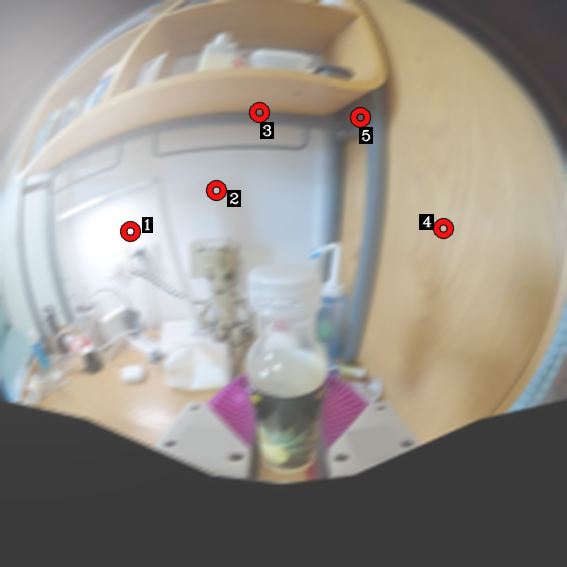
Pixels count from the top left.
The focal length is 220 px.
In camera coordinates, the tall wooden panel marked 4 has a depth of 8in.
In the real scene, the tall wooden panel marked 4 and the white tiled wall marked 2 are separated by 18in, point to point.
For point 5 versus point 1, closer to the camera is point 5.
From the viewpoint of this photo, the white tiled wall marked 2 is 19in away.
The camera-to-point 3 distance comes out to 12in.
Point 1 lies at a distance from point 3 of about 17in.
